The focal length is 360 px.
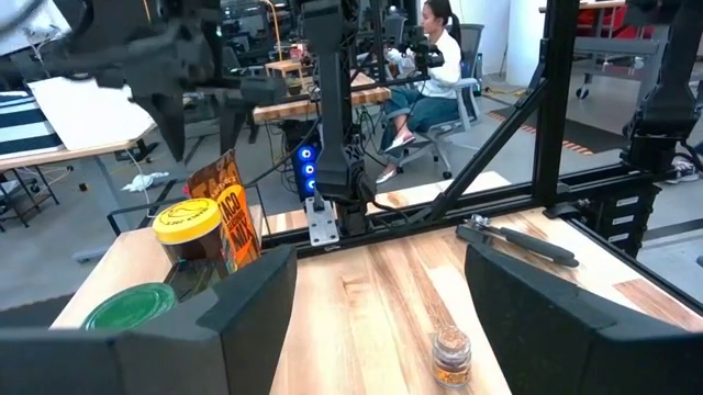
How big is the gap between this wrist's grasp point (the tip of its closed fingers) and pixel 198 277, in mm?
181

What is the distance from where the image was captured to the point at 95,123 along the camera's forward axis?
1832 millimetres

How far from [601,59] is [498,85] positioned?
1.450 meters

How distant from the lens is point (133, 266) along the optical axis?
1.375ft

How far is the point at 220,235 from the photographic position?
0.917 feet

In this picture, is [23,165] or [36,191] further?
[36,191]

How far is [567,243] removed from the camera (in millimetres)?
572

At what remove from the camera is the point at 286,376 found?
428 millimetres

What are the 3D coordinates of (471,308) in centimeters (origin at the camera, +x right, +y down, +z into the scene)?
(16.0, 14.7, 48.1)

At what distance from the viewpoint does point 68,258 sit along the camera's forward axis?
98.77 inches

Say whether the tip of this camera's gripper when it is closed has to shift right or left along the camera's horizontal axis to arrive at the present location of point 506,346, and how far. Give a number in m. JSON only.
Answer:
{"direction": "right", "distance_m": 0.027}

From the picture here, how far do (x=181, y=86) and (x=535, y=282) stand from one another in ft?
1.088

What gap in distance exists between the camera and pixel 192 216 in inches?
10.55

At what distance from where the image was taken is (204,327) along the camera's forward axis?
5.9 centimetres

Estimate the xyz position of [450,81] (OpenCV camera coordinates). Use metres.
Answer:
(0.594, -0.729, 2.175)

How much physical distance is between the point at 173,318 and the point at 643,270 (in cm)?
62.2

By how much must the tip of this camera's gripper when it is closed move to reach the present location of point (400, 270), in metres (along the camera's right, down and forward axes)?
(0.065, 0.094, 0.464)

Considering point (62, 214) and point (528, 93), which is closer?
point (528, 93)

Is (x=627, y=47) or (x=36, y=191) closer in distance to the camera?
(x=627, y=47)

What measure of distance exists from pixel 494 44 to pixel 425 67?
132.41 inches

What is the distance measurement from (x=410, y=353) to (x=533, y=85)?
18.14 inches

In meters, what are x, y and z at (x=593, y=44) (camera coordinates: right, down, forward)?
(2.198, -1.433, 3.227)

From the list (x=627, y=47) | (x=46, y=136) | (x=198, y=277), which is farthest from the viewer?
(x=627, y=47)

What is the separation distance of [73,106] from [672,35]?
7.437ft

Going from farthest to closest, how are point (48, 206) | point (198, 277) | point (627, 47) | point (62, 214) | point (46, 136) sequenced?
1. point (48, 206)
2. point (62, 214)
3. point (627, 47)
4. point (46, 136)
5. point (198, 277)

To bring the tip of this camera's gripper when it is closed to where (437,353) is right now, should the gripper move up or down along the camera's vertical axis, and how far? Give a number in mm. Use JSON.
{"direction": "down", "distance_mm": 144}

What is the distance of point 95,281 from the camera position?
0.398m
